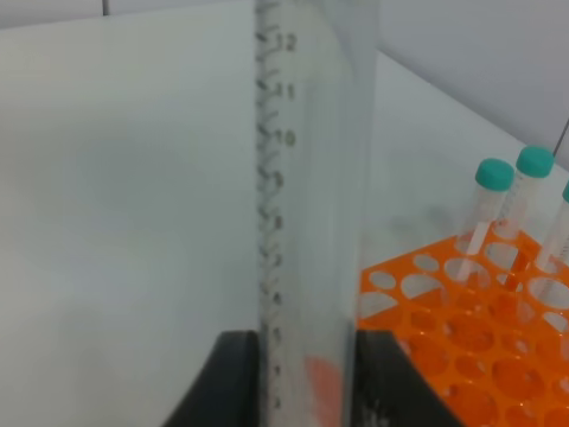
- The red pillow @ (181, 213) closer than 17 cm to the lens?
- no red pillow in this image
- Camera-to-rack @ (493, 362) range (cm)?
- ~39.7 cm
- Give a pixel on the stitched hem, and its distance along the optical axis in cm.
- no stitched hem in this image
